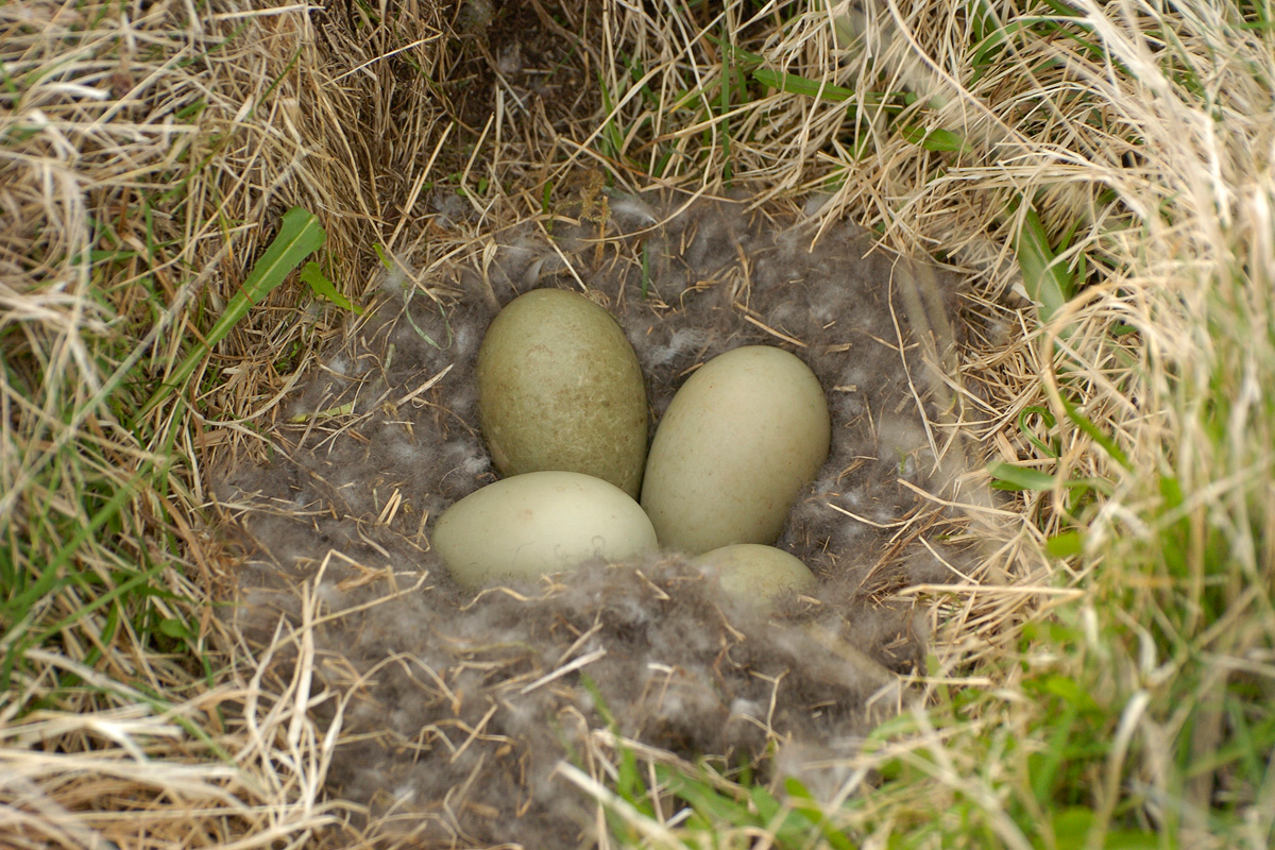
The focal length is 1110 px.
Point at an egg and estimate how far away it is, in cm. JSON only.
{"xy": [540, 528], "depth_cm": 36.5}
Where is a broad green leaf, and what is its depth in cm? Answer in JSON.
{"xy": [253, 291], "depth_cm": 36.7}
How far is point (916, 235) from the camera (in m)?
0.409
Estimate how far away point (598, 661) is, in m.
0.326
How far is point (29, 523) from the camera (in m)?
0.296
